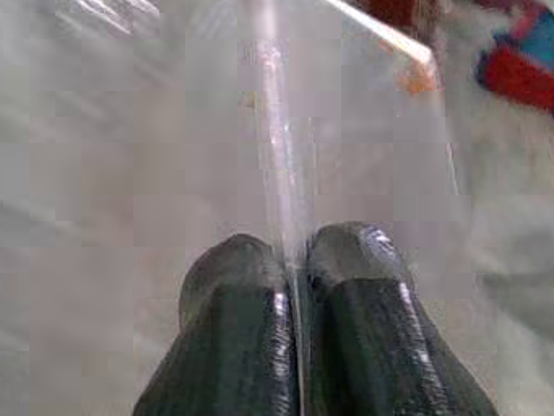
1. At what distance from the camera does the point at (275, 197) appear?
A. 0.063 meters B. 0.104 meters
B. 0.104 meters
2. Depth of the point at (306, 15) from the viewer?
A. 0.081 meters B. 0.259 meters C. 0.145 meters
C. 0.145 meters
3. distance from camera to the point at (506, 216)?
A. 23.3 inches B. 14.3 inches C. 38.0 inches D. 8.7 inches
C. 38.0 inches
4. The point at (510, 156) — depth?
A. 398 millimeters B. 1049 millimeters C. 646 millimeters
B. 1049 millimeters
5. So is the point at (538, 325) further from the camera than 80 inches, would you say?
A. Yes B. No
B. No
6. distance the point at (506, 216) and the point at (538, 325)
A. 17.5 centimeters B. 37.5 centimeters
A. 17.5 centimeters
